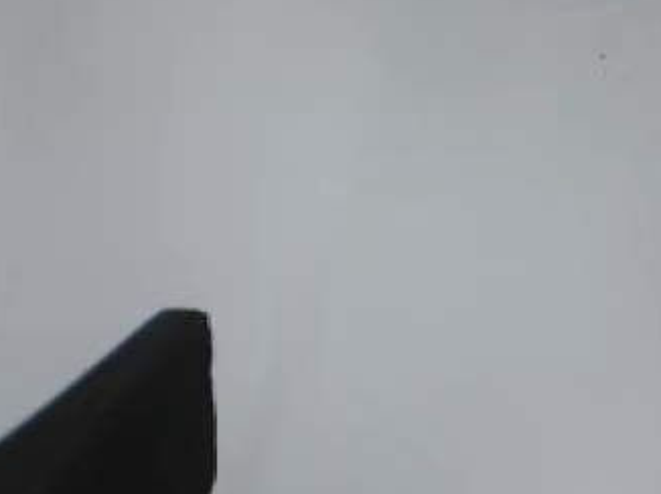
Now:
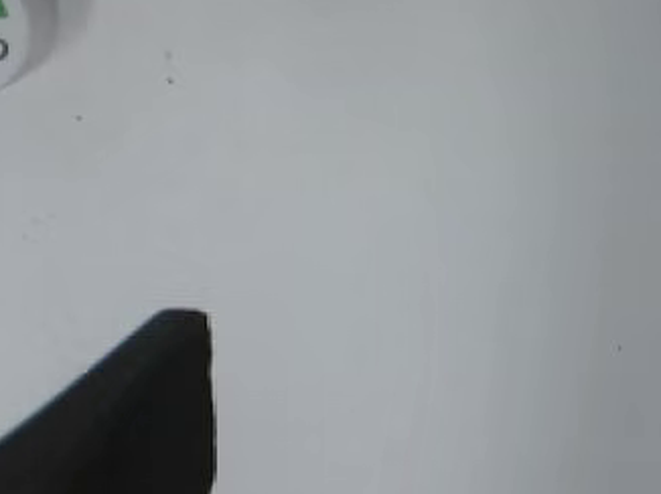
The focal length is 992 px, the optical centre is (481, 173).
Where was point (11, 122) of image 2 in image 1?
[538, 36]
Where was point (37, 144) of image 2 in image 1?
[550, 65]
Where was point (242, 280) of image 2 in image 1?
out of view
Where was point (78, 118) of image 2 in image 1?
[602, 55]
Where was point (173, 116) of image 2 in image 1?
out of view
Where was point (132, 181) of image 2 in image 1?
[618, 130]
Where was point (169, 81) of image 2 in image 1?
out of view
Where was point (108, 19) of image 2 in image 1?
out of view
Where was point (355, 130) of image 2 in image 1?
out of view
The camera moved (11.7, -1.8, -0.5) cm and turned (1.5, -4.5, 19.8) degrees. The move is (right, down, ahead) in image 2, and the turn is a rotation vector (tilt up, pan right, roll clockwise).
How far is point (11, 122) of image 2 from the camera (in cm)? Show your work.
Same point in image 1: (538, 36)
Lens distortion: small
With the camera's turn undone = (538, 36) rotated by (-1.5, 4.5, -19.8) degrees = (569, 37)
Shift in x = 569 − 11 = 558 px
Pixels from centre = 569 − 481 = 88 px
Depth = (focal length × move right − pixels from centre × move ahead) / shift = (992 × 11.7 − 88 × (-0.5)) / 558 = (11606.4 − (-44)) / 558 = 11650.4 / 558 = 20.9 cm
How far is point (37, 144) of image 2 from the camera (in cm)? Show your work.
Same point in image 1: (550, 65)
Lens distortion: small
With the camera's turn undone = (550, 65) rotated by (-1.5, 4.5, -19.8) degrees = (590, 60)
Shift in x = 590 − 37 = 553 px
Pixels from centre = 590 − 481 = 109 px
Depth = (focal length × move right − pixels from centre × move ahead) / shift = (992 × 11.7 − 109 × (-0.5)) / 553 = (11606.4 − (-54.5)) / 553 = 11660.9 / 553 = 21.1 cm
